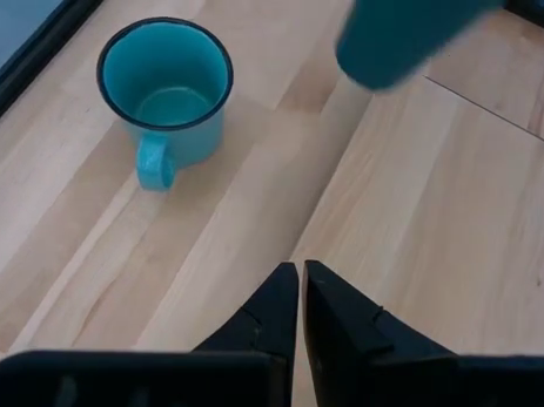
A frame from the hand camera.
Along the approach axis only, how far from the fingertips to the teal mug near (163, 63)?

31.1 cm

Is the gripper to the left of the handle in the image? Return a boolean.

false

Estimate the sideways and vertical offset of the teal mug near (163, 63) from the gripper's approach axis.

left 11.3 cm; up 6.9 cm

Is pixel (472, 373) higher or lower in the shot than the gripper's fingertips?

lower

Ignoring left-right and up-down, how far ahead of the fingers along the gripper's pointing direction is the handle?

22.3 cm

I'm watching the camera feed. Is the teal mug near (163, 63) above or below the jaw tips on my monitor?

above

